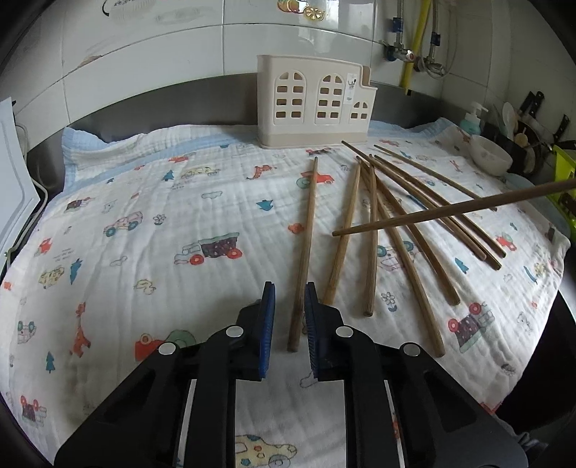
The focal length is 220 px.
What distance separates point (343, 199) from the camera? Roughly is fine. I'd estimate 0.22 metres.
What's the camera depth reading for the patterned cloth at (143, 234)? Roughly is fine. 0.18 metres from the camera.
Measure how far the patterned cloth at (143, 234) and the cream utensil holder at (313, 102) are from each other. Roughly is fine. Looks like 0.28 metres.
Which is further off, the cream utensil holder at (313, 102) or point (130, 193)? The cream utensil holder at (313, 102), by depth.
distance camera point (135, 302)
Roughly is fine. Around 0.13 metres.
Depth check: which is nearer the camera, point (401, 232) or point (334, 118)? Point (401, 232), it seems.
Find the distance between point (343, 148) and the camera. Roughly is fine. About 0.33 metres from the camera.
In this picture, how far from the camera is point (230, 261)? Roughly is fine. About 0.16 metres.
